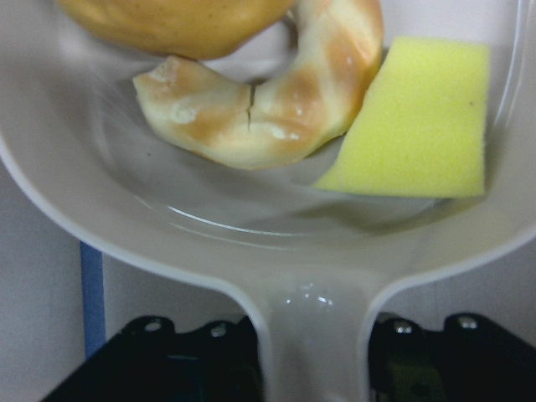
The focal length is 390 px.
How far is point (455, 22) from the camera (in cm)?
17.6
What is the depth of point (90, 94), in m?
0.168
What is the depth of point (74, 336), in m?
0.180
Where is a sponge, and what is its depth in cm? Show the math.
Position in the image: (414, 141)
Opposite edges: (398, 195), (406, 37)
Size in the image = sqrt((406 - 398)^2 + (195 - 37)^2) = 158 px
Real size: about 6.0 cm
Distance = focal length * real size / size in the image = 390 * 6.0 / 158 = 14.8 cm
